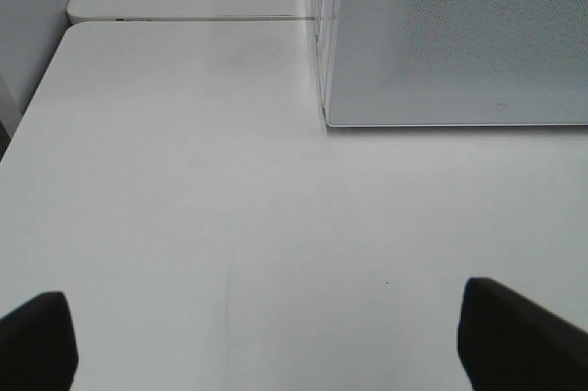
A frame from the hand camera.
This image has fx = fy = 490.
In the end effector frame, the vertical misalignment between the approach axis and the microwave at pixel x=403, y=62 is 4.4 centimeters up.
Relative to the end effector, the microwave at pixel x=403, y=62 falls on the right.
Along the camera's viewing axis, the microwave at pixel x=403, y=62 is 46.7 centimeters out.
